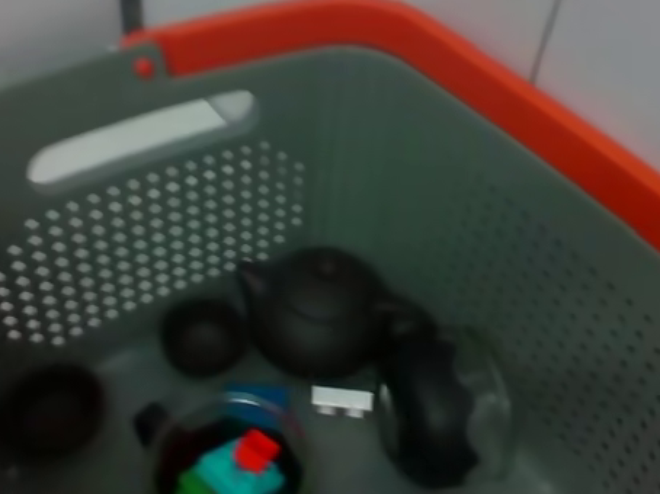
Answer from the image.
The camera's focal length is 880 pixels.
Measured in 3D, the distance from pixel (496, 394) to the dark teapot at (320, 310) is 10.0 centimetres.
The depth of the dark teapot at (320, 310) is 45.6 centimetres.
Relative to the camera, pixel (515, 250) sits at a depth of 41.3 centimetres.
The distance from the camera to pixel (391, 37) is 42.8 centimetres.
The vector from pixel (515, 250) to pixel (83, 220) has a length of 20.3 centimetres.
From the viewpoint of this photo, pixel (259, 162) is 45.6 centimetres away.
